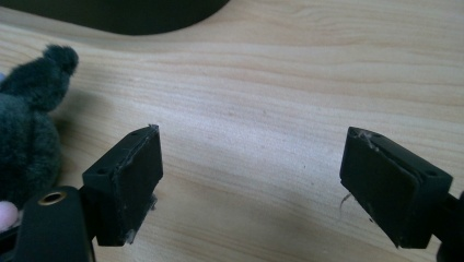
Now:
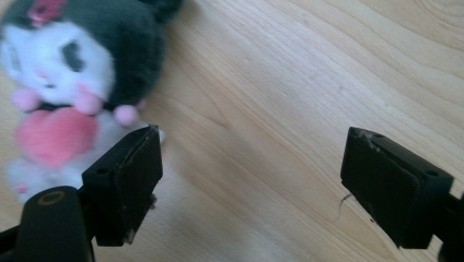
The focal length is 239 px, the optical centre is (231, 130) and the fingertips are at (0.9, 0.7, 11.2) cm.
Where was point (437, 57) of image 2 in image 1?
[336, 55]
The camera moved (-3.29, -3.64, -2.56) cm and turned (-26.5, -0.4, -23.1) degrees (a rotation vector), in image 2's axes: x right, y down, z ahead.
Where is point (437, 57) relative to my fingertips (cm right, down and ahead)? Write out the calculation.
Match in image 1: (336, 55)
Lens distortion: small
Corrected for the turn = (336, 55) rotated by (26.5, 0.4, 23.1) degrees = (417, -27)
Disparity in y = -27 - 57 = -84 px
Pixels from centre = -27 - 130 = -157 px
Depth = (focal length * move down - pixels from centre * move ahead) / disparity = (239 * (-3.64) - (-157) * (-2.56)) / (-84) = (-869.96 - 401.92) / (-84) = -1271.88 / (-84) = 15.1 cm
Right of the camera = (x - centre x) * depth / focal length = (437 - 231) * 15.1 / 239 = 13.0 cm
Down from the camera = (y - centre y) * depth / focal length = (57 - 130) * 15.1 / 239 = -4.6 cm
Offset = (right, down, depth) - fingertips = (13.0, -4.6, 15.1) - (0.9, 0.7, 11.2) = (12.1, -5.3, 3.9) cm
Between the fingers? no
